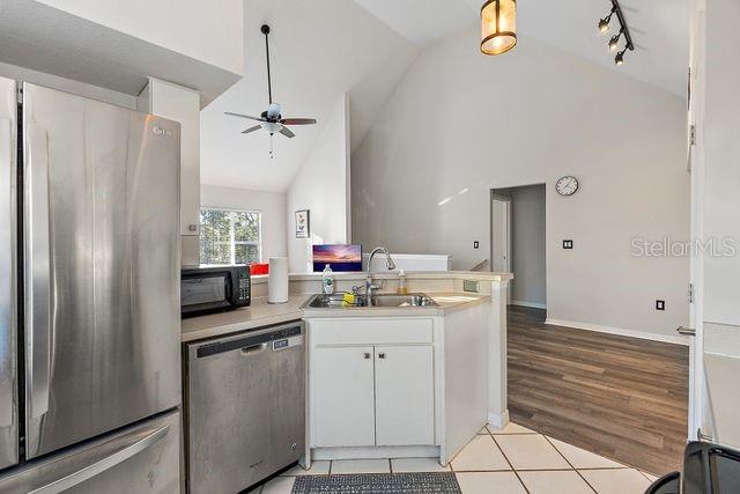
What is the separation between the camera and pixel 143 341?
3.83 feet

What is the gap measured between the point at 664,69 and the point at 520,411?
367 centimetres

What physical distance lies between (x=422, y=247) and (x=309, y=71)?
11.4 feet

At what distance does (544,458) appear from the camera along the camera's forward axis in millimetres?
1909

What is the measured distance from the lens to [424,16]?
17.4 feet

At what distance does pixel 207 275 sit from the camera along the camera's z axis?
1.74 meters

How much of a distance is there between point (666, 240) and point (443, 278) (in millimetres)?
3326

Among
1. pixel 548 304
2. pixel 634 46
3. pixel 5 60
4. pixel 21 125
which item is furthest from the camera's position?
pixel 548 304

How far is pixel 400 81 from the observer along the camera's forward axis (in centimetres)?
668

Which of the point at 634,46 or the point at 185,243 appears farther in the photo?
the point at 634,46

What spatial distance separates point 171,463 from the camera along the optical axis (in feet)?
4.18

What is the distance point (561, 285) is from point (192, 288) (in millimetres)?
4689

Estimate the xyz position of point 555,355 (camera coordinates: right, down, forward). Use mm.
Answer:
(1880, 1101, 3529)

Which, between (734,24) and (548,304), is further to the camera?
(548,304)

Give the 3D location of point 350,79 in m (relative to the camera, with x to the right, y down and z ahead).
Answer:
(-0.32, -2.84, 5.91)

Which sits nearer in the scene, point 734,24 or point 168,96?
point 734,24

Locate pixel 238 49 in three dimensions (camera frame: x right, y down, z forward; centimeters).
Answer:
(-62, -94, 165)

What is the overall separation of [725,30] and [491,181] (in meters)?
4.42

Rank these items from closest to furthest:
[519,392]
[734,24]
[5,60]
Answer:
[734,24] → [5,60] → [519,392]

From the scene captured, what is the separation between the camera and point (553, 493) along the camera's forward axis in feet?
5.41

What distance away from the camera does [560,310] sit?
15.8 ft

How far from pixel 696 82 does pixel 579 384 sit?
2299mm

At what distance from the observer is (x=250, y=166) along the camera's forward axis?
6.86 metres
